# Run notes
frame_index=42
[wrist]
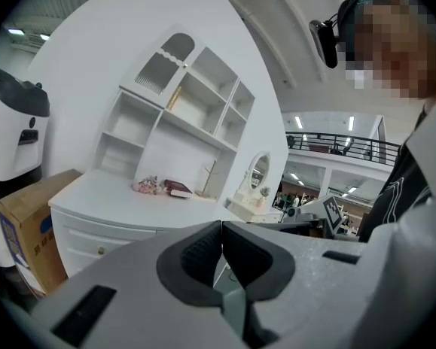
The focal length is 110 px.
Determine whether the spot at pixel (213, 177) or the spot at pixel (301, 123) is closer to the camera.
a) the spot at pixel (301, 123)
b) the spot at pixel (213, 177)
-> b)
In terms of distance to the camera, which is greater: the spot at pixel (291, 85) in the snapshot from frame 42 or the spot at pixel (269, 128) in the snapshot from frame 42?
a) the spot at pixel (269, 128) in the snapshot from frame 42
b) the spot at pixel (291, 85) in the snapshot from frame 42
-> b)
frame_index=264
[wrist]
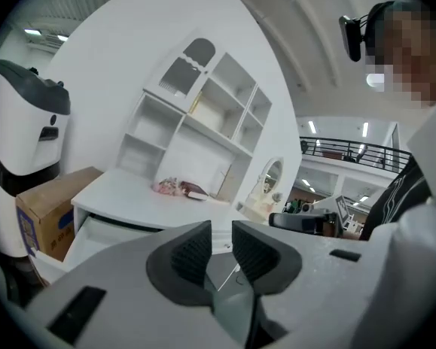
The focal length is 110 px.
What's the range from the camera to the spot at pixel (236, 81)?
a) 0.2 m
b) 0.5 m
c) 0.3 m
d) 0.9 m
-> d)
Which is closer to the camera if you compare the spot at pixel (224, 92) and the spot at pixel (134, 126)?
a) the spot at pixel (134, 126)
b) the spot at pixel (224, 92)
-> a)
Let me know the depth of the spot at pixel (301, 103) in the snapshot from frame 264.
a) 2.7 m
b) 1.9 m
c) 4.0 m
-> c)
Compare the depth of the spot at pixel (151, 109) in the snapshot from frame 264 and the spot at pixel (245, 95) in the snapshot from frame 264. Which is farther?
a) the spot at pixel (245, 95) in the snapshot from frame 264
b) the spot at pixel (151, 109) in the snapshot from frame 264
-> a)
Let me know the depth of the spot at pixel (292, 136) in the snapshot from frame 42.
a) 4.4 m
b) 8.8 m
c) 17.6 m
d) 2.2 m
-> a)
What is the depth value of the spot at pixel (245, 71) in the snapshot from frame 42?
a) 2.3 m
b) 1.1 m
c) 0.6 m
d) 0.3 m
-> b)
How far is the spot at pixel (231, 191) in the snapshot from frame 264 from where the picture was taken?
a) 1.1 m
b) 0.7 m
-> a)
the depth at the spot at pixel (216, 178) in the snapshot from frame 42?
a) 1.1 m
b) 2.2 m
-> a)
